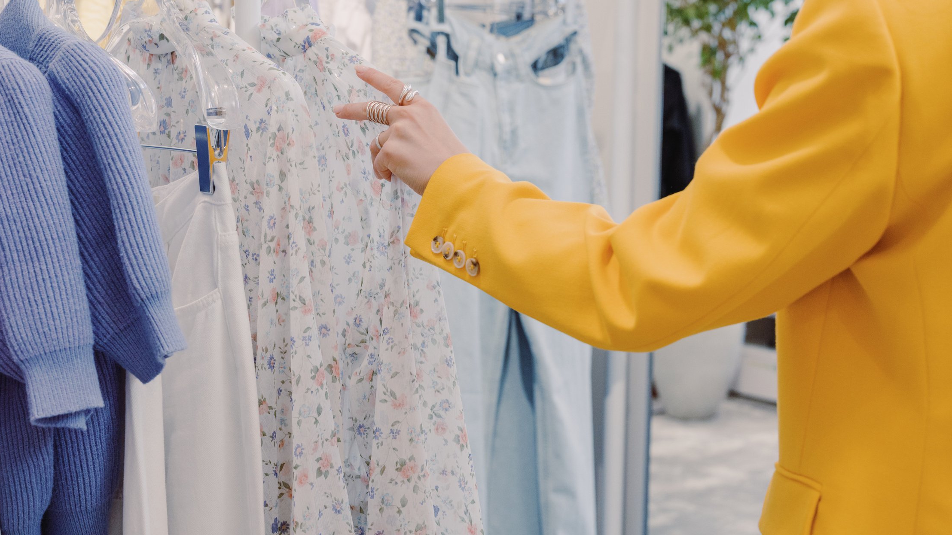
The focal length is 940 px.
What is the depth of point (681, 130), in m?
1.98
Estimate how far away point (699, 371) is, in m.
2.05
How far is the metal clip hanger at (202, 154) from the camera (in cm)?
89.5
